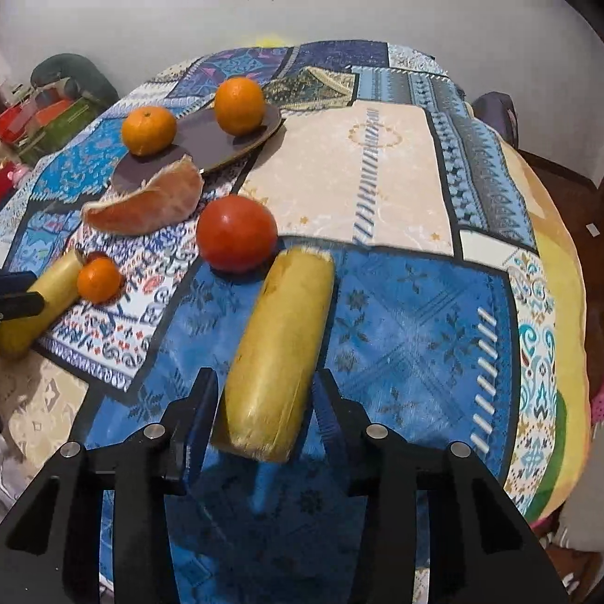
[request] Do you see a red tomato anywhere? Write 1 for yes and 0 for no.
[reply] 1
